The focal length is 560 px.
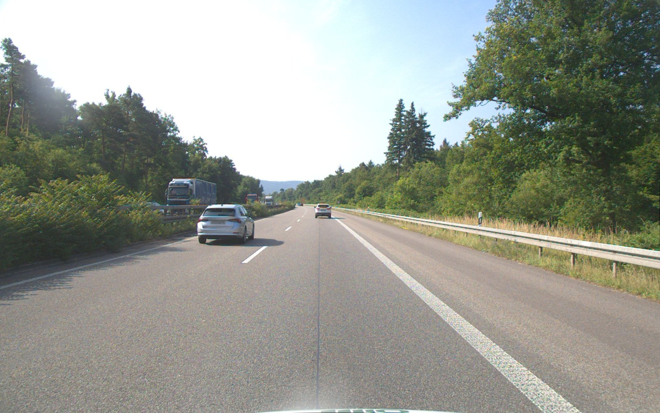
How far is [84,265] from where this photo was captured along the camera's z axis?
45.5 feet

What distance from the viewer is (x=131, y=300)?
8.80 meters

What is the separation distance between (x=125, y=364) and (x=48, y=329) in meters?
2.02

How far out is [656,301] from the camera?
940 cm

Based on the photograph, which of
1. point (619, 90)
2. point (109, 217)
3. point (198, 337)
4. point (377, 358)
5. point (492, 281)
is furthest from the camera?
point (619, 90)

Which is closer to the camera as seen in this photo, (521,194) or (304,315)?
(304,315)

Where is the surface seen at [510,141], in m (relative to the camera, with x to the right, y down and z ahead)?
(11.73, -3.94, 37.24)

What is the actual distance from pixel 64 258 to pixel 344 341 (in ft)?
33.9

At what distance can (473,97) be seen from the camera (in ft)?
112

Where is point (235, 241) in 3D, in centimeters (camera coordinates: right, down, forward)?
(-345, 126, 1931)

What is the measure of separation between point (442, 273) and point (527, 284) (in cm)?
217

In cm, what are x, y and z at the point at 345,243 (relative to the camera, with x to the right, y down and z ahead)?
(41, 158, 2261)

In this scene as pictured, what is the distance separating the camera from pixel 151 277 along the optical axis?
11459 millimetres

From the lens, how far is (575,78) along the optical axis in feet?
99.3

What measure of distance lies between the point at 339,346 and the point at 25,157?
67660 millimetres

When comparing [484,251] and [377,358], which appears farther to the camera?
[484,251]

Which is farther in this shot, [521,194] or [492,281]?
[521,194]

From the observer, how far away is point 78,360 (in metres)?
5.50

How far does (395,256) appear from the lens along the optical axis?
17263 mm

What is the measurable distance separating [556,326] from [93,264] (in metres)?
11.4

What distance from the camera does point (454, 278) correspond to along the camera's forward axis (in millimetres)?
12024

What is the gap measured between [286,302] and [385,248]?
1169 centimetres

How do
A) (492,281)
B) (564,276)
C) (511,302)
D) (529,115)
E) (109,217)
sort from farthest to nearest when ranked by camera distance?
(529,115) → (109,217) → (564,276) → (492,281) → (511,302)
